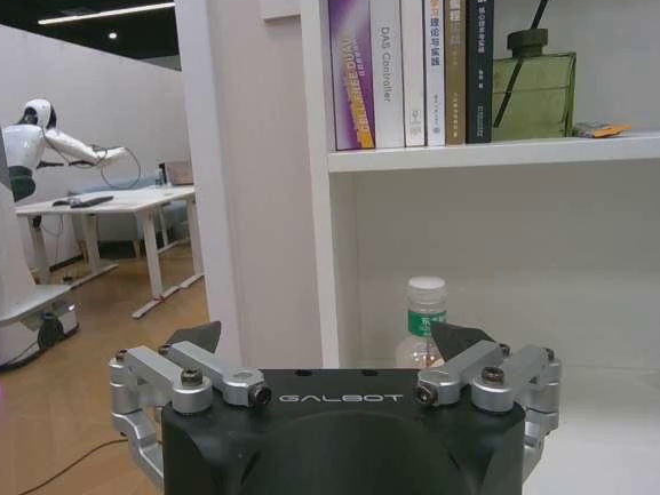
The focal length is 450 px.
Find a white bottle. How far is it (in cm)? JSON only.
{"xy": [418, 351], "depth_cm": 47.9}
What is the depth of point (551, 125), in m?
0.494
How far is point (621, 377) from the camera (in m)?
0.633
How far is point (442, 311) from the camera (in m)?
0.476
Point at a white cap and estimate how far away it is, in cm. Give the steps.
Pixel: (428, 289)
Endpoints: (407, 290), (445, 290)
Size in pixels = 445 - 407 = 38 px
Real size ~ 3.9 cm
Depth = focal length * real size / size in pixels = 450 * 3.9 / 38 = 46.2 cm
